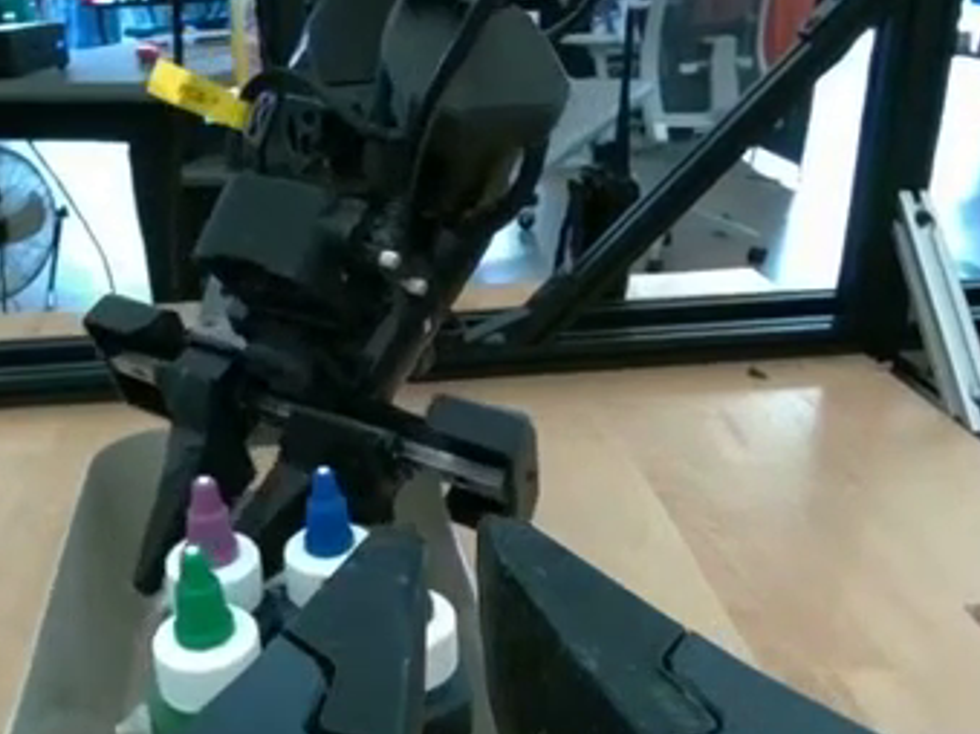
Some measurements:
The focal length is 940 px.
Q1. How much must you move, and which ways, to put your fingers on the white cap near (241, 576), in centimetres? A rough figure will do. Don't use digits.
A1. Four centimetres to the left, then eight centimetres down, then twelve centimetres forward.

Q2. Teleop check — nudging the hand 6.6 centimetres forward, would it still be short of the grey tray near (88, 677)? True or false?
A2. True.

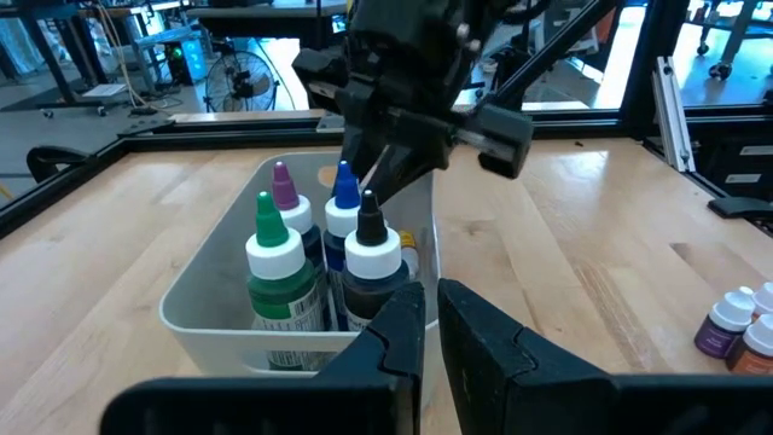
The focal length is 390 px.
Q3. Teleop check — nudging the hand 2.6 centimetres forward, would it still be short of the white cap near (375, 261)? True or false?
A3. True.

